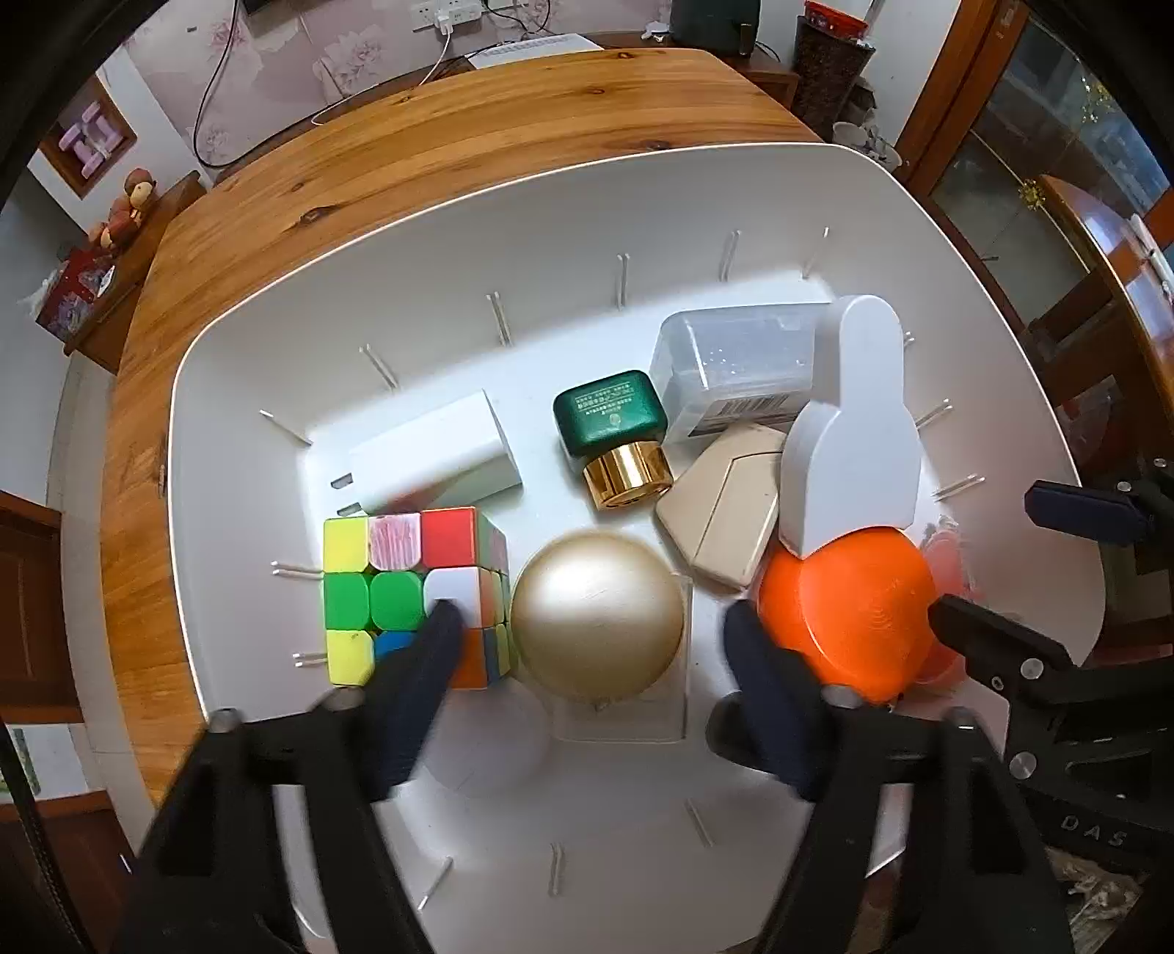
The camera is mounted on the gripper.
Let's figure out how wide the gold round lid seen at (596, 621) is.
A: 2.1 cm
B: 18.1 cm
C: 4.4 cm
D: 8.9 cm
C
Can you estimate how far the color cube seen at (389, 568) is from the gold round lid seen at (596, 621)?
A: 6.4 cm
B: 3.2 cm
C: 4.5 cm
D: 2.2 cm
A
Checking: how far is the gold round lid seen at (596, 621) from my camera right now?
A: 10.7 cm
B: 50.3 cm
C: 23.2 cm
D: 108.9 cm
A
